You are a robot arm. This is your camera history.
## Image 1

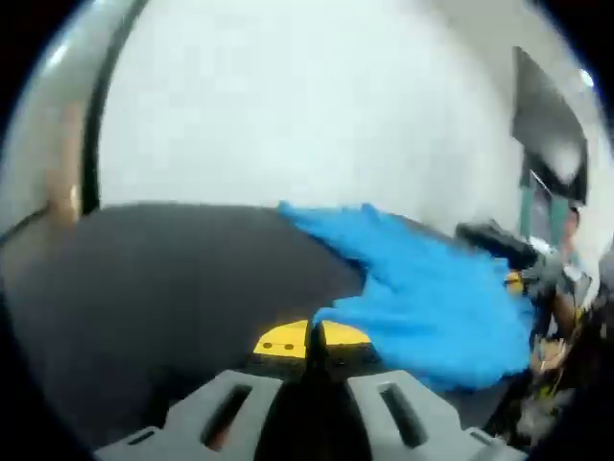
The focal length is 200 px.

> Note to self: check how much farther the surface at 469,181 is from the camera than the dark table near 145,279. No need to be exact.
about 96 centimeters
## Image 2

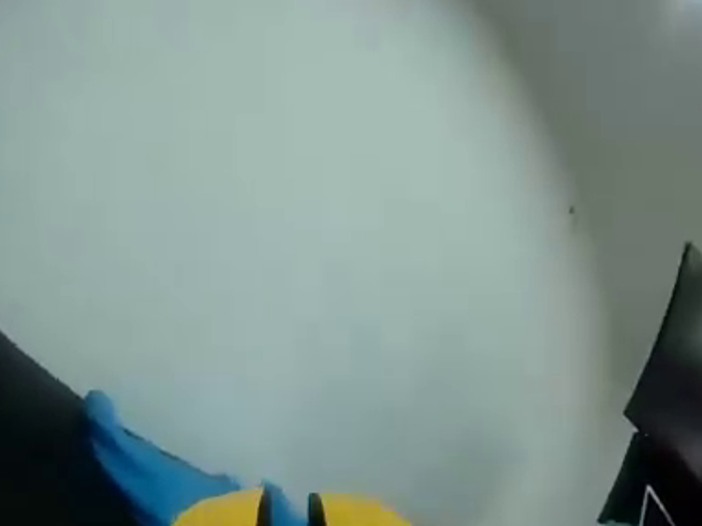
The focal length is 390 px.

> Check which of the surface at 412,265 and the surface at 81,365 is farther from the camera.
the surface at 412,265
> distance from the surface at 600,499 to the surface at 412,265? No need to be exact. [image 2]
about 241 centimeters
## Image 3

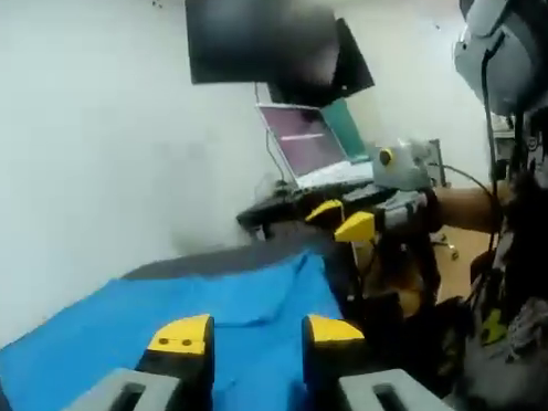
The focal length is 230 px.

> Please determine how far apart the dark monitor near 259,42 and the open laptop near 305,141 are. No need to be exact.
about 32 centimeters
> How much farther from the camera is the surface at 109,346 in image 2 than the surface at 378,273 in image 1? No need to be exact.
17 centimeters
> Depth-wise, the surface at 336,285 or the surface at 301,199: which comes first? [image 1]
the surface at 336,285
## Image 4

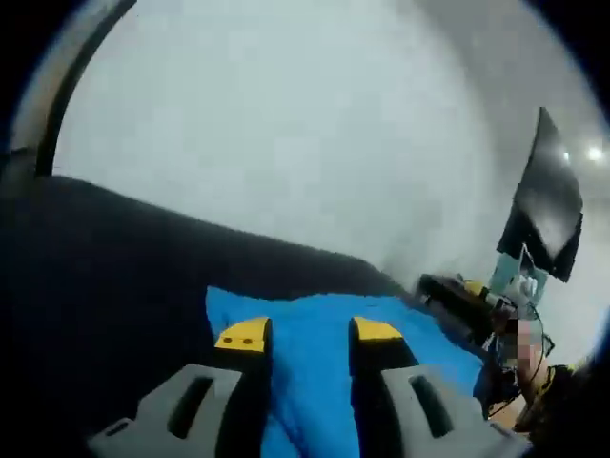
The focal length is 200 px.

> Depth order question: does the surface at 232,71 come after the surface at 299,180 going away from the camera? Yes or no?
no
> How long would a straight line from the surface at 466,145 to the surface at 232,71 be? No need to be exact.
about 137 centimeters
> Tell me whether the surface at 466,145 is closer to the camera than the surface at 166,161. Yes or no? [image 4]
no
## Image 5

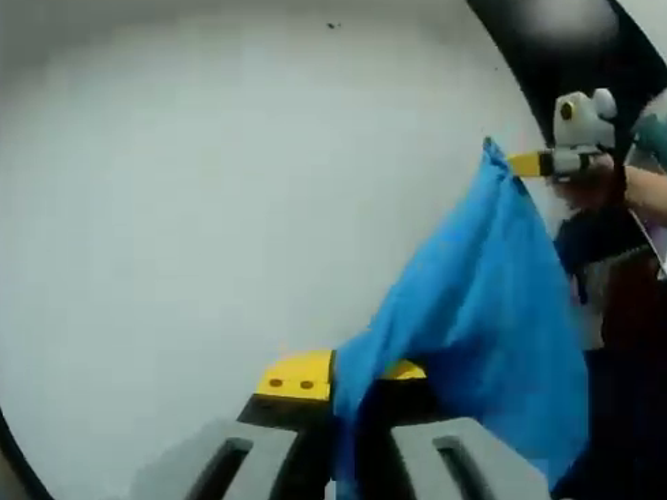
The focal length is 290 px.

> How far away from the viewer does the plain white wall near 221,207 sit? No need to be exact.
about 64 centimeters
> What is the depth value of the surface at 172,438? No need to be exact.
about 43 centimeters
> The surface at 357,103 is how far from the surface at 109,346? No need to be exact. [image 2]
about 66 centimeters
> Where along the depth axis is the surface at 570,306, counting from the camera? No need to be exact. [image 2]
about 154 centimeters
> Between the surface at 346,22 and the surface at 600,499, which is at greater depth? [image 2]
the surface at 600,499
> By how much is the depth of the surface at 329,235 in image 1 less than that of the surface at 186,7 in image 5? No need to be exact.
37 centimeters
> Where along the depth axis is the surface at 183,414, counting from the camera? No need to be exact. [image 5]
about 46 centimeters
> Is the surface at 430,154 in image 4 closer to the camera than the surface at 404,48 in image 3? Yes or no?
yes
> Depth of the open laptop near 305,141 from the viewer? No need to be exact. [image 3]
about 66 centimeters
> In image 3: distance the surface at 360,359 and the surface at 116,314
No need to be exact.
about 43 centimeters
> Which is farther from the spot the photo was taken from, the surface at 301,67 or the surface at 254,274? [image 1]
the surface at 301,67
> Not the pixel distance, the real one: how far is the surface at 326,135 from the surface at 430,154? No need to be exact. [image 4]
about 59 centimeters
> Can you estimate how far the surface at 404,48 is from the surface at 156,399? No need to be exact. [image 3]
about 246 centimeters
